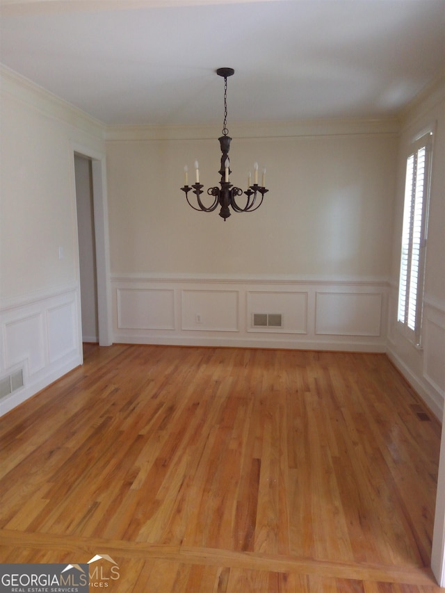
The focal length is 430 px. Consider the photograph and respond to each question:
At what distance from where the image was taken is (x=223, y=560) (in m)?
2.04

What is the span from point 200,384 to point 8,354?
5.86 feet

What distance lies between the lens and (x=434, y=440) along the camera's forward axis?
3201 millimetres

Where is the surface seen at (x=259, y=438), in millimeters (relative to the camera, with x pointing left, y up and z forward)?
(-274, -1063, 3230)

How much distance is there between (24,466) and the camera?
285 cm

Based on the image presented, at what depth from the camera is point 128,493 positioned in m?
2.55

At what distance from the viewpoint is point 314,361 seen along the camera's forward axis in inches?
200

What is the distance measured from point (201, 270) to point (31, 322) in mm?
2256

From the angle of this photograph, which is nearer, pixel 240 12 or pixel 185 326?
pixel 240 12

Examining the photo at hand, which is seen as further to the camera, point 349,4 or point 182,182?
point 182,182

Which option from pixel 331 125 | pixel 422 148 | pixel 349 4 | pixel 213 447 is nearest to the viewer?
pixel 349 4

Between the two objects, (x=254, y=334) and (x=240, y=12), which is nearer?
(x=240, y=12)

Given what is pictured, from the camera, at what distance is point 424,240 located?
13.0 ft

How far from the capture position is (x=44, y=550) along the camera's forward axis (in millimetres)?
2090

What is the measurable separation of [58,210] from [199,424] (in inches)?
101

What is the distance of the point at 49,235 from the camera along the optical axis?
420cm

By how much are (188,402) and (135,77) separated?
285cm

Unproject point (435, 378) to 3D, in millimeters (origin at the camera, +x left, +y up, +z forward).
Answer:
(-1803, -694, 3645)

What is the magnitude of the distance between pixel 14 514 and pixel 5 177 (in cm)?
253

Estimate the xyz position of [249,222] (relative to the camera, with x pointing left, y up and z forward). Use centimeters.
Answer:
(-34, 92, 539)

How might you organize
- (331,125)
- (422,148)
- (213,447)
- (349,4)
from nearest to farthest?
(349,4) < (213,447) < (422,148) < (331,125)

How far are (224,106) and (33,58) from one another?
6.14 ft

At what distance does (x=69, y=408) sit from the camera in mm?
3779
